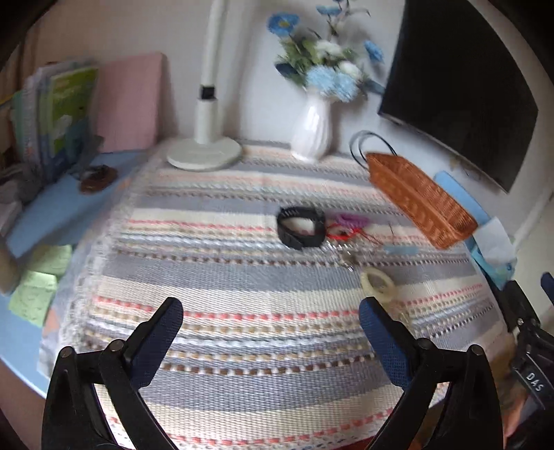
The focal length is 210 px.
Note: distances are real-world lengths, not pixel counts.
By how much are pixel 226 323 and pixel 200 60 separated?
0.530m

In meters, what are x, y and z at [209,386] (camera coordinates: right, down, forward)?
(-0.054, 0.129, 0.144)

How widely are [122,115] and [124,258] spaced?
407mm

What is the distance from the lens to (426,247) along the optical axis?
32.5 cm

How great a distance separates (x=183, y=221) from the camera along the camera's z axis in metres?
0.275

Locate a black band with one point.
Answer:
(300, 227)

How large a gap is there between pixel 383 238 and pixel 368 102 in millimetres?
392

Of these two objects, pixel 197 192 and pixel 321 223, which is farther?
pixel 197 192

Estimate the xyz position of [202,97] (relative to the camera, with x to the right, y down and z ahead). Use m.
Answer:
(-0.144, -0.285, 0.354)

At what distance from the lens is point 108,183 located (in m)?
0.314

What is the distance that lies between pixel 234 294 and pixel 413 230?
13.88 inches

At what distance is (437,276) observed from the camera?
278 mm

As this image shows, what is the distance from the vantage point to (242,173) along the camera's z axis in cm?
38.6

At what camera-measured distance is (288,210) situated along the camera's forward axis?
0.299 m

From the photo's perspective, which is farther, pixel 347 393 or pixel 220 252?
pixel 220 252

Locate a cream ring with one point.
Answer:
(377, 282)

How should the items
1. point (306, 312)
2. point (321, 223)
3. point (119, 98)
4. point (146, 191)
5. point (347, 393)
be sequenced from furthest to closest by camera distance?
1. point (119, 98)
2. point (146, 191)
3. point (321, 223)
4. point (306, 312)
5. point (347, 393)

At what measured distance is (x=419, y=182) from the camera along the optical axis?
456mm

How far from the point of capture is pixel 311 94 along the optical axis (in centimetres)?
35.7
